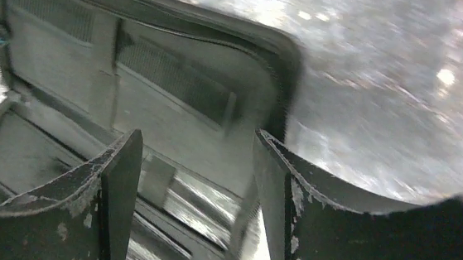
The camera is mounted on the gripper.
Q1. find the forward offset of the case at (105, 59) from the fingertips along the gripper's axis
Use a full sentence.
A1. The axial distance from the jaws to the case at (105, 59) is 5.8cm.

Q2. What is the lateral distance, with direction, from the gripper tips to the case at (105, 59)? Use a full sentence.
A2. Centering the tool tip on the case at (105, 59) calls for a sideways translation of 5.5cm to the left.

